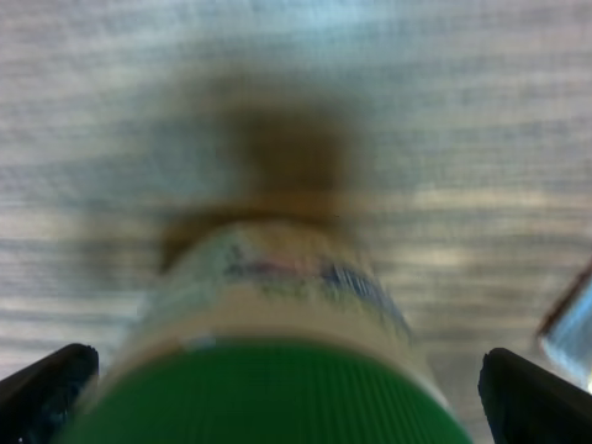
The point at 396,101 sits ten centimetres from the camera.
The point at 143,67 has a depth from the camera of ten centimetres.
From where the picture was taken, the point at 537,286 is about twelve centimetres away.
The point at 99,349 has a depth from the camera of twelve centimetres.
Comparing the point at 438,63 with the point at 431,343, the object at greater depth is the point at 431,343.
